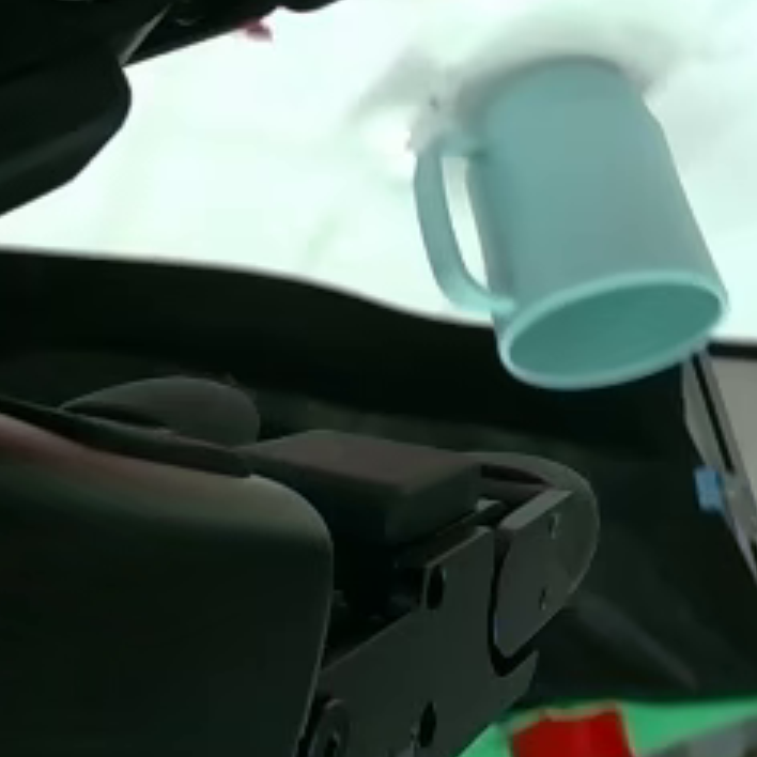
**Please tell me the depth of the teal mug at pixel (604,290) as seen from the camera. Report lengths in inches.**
Around 16.8 inches.

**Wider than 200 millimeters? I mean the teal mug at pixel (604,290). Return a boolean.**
False

